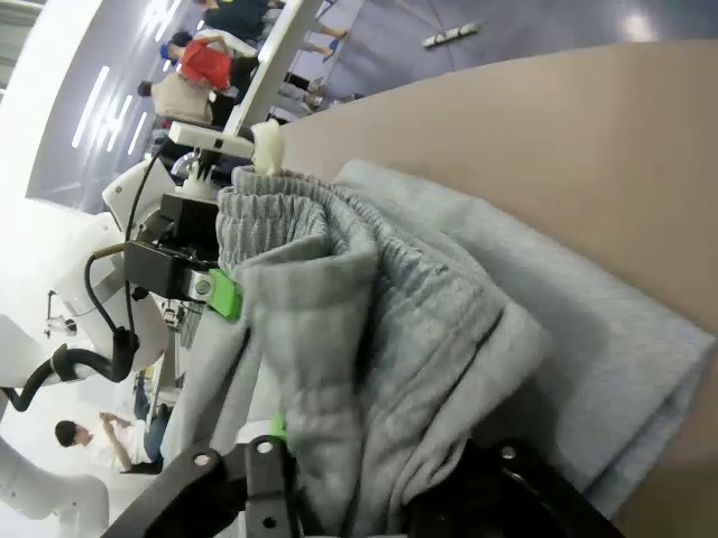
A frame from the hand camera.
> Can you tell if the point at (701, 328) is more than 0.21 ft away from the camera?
Yes.
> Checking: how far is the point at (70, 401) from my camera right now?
Roughly 9.0 ft.
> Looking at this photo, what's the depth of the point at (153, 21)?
I'd estimate 14.8 ft.
